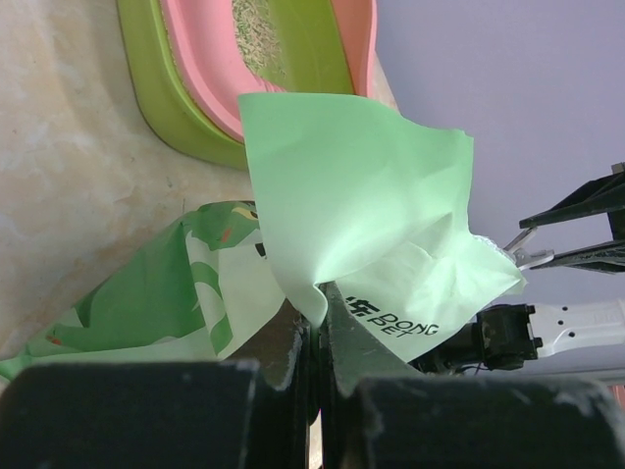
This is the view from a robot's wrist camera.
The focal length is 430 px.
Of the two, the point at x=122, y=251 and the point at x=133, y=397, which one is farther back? the point at x=122, y=251
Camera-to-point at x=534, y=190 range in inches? roughly 32.7 in
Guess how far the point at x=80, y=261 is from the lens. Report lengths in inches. roughly 11.9 in
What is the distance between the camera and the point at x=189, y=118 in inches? roughly 12.8 in
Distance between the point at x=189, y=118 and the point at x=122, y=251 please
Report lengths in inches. roughly 4.5 in
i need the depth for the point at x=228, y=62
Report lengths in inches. roughly 12.4 in
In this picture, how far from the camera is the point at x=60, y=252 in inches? roughly 11.5 in
